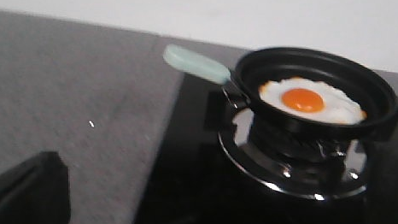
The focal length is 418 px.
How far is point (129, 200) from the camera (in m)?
0.370
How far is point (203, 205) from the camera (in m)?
0.371
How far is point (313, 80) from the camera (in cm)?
50.0
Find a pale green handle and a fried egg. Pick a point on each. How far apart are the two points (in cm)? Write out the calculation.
Pale green handle: pixel (197, 64), depth ≈ 37.4 cm
Fried egg: pixel (311, 101), depth ≈ 41.5 cm
Difference across the image ≈ 11.5 cm
Depth difference = 41.5 - 37.4 = 4.1 cm
Straight-line distance = √(difference across the image² + depth difference²) = √(11.5² + 4.1²) = 12.2 cm
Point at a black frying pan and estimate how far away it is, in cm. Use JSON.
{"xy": [299, 62], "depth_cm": 50.8}
